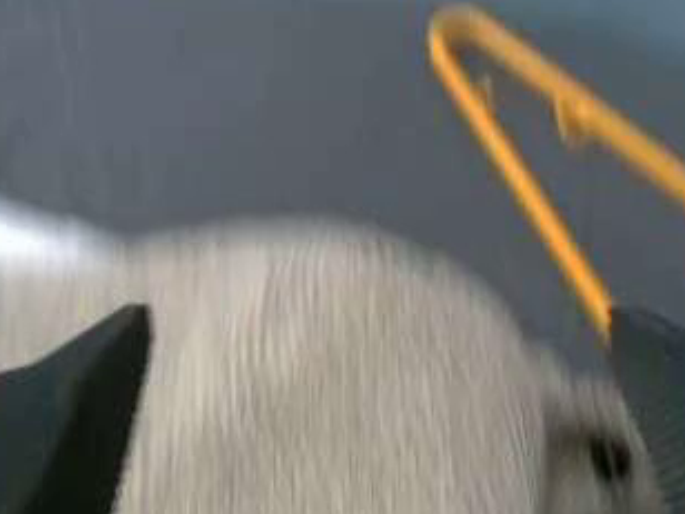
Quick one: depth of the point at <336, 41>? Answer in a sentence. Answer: The point at <336, 41> appears at a camera distance of 53.8cm.
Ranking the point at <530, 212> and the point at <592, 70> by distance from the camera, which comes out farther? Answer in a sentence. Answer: In terms of distance to the camera, between the point at <530, 212> and the point at <592, 70> the larger belongs to the point at <592, 70>.
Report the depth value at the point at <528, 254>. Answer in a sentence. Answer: Relative to the camera, the point at <528, 254> sits at a depth of 42.9cm.
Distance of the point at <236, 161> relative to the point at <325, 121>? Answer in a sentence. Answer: The vector from the point at <325, 121> to the point at <236, 161> has a length of 6.5cm.
